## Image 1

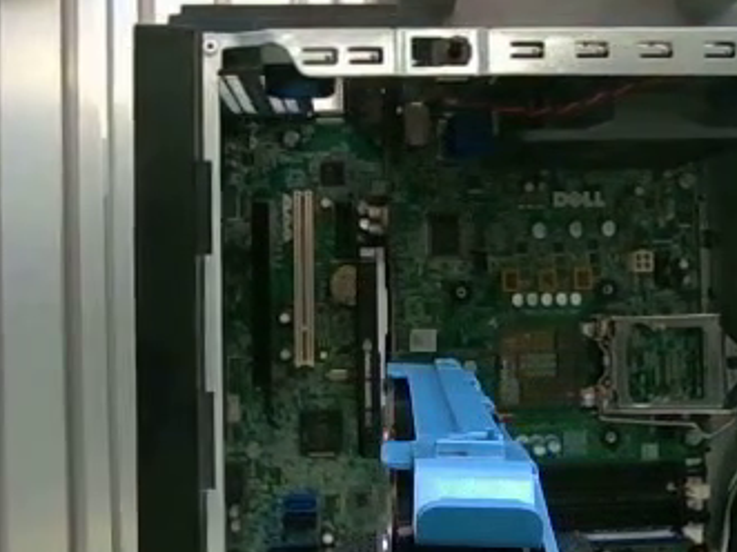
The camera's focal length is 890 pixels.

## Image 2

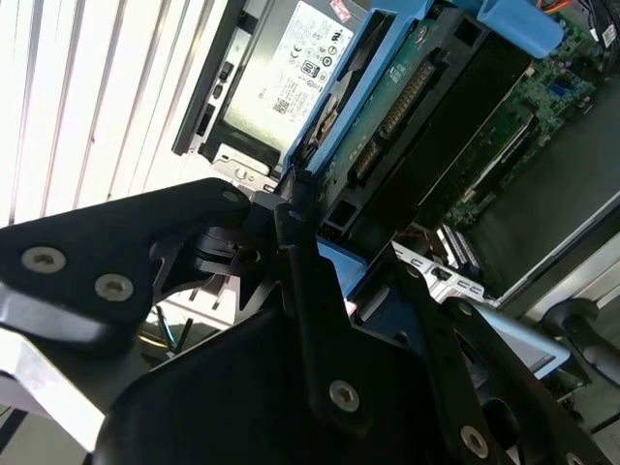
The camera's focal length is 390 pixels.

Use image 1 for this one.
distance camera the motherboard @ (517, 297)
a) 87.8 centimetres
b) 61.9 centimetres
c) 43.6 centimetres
c) 43.6 centimetres
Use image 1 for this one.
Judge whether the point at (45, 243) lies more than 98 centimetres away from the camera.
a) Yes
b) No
b) No
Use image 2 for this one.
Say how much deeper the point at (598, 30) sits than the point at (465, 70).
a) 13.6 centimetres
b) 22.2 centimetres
b) 22.2 centimetres
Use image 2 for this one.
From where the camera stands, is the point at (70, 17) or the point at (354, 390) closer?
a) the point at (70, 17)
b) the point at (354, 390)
b) the point at (354, 390)
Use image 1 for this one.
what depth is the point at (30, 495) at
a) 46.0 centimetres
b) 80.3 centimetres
a) 46.0 centimetres
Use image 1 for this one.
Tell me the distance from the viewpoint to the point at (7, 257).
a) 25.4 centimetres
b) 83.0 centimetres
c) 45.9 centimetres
c) 45.9 centimetres
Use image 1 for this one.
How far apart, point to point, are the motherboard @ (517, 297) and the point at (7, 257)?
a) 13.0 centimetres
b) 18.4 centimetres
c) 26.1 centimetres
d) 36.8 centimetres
c) 26.1 centimetres
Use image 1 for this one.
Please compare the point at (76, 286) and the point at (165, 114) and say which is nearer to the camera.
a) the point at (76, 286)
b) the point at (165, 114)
b) the point at (165, 114)
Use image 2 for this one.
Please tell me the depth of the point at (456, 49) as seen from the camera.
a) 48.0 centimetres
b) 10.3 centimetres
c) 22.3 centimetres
b) 10.3 centimetres
